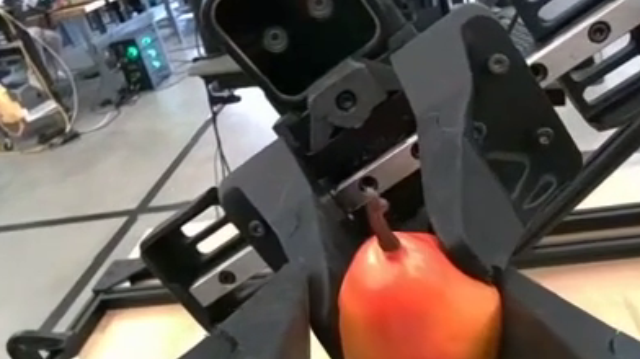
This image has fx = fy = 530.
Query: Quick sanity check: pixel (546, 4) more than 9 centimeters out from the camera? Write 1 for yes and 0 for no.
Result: 1
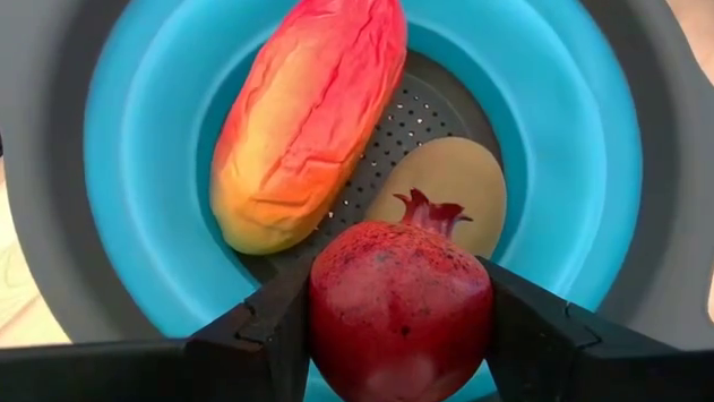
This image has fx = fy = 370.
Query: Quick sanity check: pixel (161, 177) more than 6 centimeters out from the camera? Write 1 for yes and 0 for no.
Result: 1
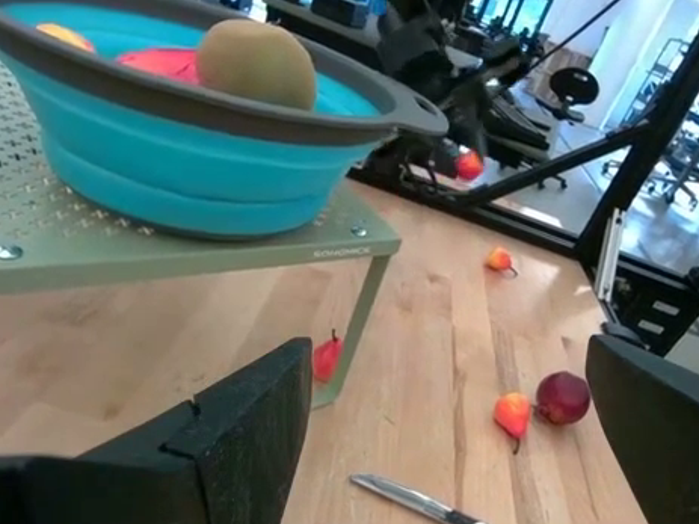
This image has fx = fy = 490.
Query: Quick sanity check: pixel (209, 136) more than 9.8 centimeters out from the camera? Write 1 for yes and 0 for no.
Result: 1
